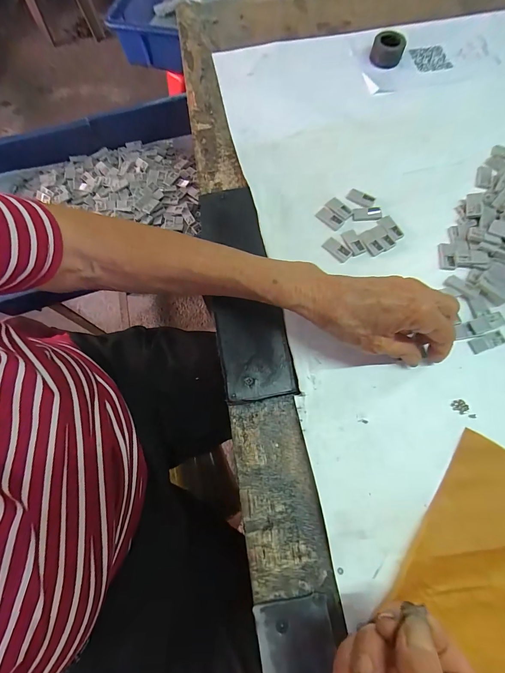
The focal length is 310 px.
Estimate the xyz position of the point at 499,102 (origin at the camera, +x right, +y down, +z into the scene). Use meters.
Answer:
(0.295, -0.280, 0.368)

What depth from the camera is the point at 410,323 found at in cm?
21.1

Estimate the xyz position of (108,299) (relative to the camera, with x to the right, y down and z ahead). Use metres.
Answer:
(-0.489, -0.126, 1.044)

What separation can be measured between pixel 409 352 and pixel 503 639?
204mm

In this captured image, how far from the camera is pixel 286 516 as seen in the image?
0.775 feet

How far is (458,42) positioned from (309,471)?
0.537 m

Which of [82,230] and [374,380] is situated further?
[374,380]

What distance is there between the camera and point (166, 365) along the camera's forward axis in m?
0.333

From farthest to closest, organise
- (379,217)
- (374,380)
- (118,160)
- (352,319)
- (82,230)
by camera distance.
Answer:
(118,160) > (379,217) > (374,380) > (82,230) > (352,319)

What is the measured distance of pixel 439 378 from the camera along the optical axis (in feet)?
0.865

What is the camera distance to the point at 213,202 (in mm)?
319

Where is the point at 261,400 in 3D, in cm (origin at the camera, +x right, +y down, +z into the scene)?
(0.8, 5.4, 26.2)

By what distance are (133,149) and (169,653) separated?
716 millimetres

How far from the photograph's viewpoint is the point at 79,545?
0.222 metres

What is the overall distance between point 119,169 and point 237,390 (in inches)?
19.73

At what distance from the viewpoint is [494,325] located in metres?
0.272

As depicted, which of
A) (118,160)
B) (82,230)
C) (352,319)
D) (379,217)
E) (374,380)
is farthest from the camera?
(118,160)

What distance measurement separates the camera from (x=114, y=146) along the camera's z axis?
596 millimetres

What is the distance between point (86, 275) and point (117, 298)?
86.1cm

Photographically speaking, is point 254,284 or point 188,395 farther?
point 188,395

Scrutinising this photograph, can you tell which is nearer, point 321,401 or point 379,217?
point 321,401

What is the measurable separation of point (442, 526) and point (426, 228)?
265 mm

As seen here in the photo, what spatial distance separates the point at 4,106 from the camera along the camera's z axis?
5.799ft
